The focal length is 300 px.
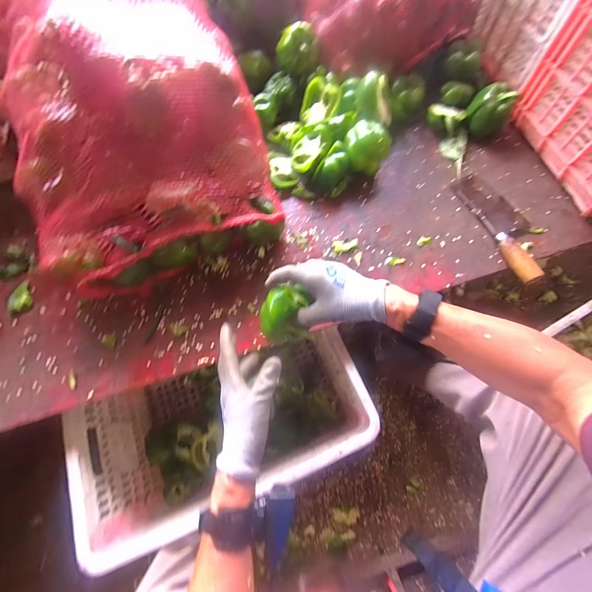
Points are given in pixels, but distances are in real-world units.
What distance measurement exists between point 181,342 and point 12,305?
329 mm

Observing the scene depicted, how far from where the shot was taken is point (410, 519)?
2.372ft

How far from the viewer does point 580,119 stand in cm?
55.7

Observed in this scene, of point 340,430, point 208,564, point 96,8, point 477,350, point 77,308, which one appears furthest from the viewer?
point 340,430

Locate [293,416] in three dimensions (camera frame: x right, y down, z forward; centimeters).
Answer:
(-0.5, 29.2, 72.3)

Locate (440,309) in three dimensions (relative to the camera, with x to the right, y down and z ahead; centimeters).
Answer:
(17.1, 1.6, 35.3)

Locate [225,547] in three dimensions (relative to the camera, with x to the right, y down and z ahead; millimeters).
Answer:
(-68, 245, 290)

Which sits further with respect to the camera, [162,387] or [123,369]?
[162,387]

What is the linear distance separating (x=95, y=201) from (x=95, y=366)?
27.1 cm

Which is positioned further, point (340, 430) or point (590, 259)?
point (590, 259)

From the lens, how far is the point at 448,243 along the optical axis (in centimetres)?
58.0

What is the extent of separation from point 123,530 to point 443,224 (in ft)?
2.800

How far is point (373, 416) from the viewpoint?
52.5 centimetres

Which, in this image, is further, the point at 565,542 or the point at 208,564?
the point at 565,542

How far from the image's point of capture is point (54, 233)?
1.408 feet

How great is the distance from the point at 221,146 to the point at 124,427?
0.639 metres

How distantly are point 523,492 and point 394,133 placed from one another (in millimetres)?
699

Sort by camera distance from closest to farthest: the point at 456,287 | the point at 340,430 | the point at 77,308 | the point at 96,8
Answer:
the point at 96,8
the point at 77,308
the point at 340,430
the point at 456,287

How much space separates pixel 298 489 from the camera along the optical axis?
2.469 ft

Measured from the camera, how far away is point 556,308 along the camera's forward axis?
0.873m

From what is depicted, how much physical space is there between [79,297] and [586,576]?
823 mm

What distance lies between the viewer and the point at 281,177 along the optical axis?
24.42 inches

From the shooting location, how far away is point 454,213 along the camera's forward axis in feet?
1.988
